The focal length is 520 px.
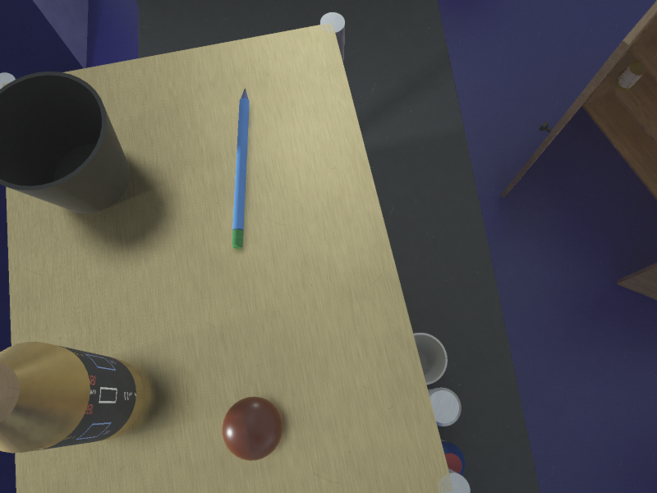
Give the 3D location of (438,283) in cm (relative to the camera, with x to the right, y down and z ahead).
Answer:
(19.6, 6.5, 93.3)

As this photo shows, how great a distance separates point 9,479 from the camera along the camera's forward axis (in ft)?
2.885

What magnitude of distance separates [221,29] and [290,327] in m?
0.901

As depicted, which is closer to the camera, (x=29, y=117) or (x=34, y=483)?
(x=34, y=483)

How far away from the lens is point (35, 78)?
35.9 centimetres

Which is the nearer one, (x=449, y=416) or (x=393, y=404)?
(x=393, y=404)

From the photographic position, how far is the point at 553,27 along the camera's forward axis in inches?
73.24

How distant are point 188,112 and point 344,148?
0.441ft

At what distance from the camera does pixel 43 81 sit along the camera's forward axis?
1.190 feet

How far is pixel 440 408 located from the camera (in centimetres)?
74.3

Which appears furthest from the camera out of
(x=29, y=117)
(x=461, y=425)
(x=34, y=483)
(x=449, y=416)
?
(x=461, y=425)

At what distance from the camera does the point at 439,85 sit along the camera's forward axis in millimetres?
1051

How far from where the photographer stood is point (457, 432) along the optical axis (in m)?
0.859

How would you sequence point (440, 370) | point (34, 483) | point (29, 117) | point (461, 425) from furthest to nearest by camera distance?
point (461, 425) > point (440, 370) > point (29, 117) > point (34, 483)

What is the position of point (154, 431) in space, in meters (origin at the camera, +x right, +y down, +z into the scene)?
(-0.121, 0.129, 0.363)

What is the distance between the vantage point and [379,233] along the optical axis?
0.403 m

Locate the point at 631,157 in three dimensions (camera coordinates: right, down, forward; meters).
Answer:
(0.988, -0.290, 1.700)

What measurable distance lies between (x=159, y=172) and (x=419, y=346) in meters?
0.582

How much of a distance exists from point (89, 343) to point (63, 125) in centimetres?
16.8

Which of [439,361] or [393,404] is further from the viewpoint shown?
[439,361]

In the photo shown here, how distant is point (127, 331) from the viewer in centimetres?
38.3

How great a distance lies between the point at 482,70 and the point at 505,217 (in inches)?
21.39

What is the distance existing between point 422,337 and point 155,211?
0.527 meters
